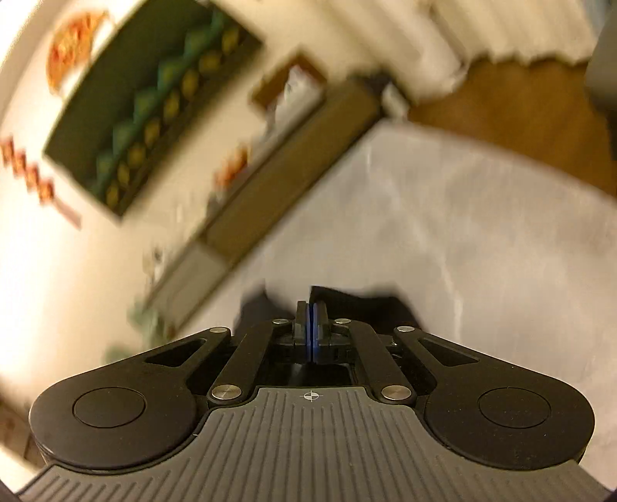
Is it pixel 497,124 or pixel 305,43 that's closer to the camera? pixel 497,124
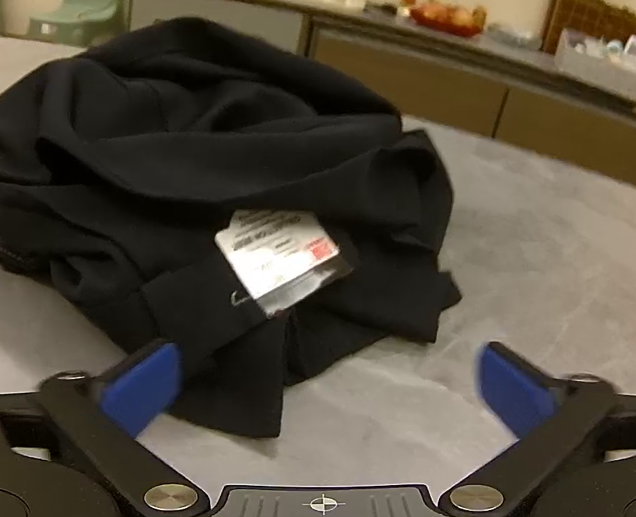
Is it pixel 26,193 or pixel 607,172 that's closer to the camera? pixel 26,193
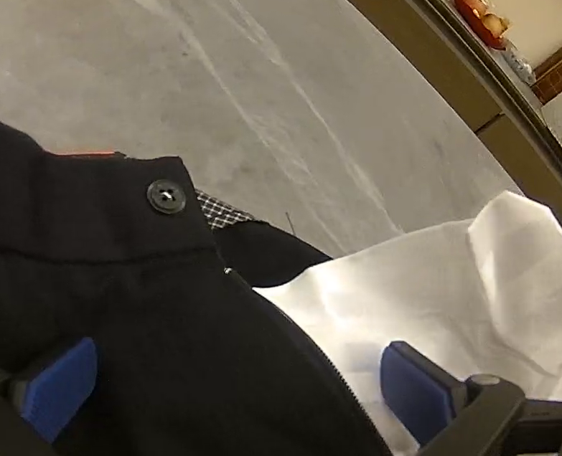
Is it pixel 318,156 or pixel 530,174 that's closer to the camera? pixel 318,156
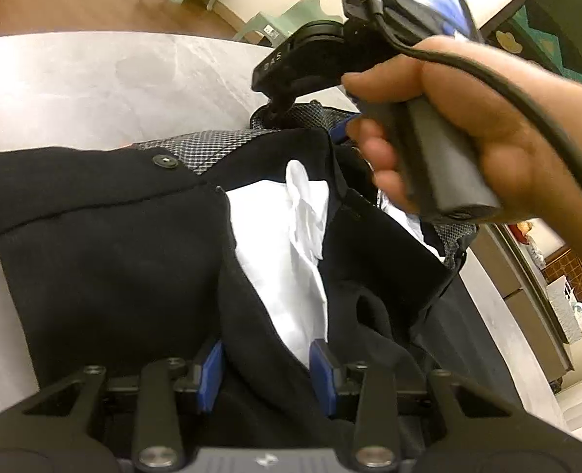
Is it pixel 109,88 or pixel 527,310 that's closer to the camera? pixel 109,88
